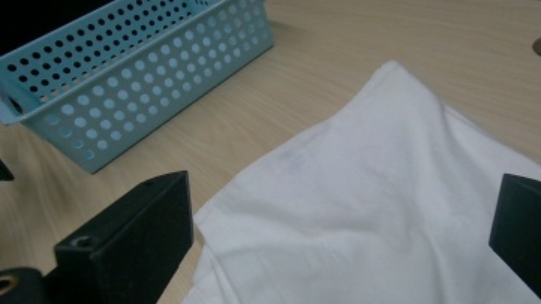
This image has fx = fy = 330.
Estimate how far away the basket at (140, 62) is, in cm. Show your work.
True size: about 27.3 cm
Opposite edges: (25, 125), (264, 8)
Size in the image = sqrt((264 - 25)^2 + (125 - 8)^2) = 266 px
Distance from the camera = focal length * true size / size in the image = 330 * 27.3 / 266 = 33.9 cm
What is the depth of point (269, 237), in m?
0.222
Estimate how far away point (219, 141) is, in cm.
32.7
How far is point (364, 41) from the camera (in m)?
0.397
